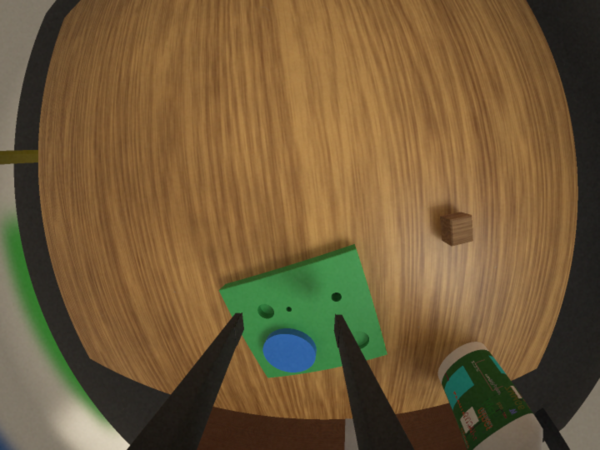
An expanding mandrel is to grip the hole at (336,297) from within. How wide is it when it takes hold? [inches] 0.3
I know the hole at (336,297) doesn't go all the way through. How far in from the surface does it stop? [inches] 0.5
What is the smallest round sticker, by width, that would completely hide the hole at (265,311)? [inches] 0.6
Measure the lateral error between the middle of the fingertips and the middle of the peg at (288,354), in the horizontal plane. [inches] 2.1
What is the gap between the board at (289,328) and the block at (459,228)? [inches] 2.8
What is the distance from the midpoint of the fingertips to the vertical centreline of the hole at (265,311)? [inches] 1.2
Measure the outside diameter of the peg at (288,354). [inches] 1.9
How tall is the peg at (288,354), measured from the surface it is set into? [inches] 0.3
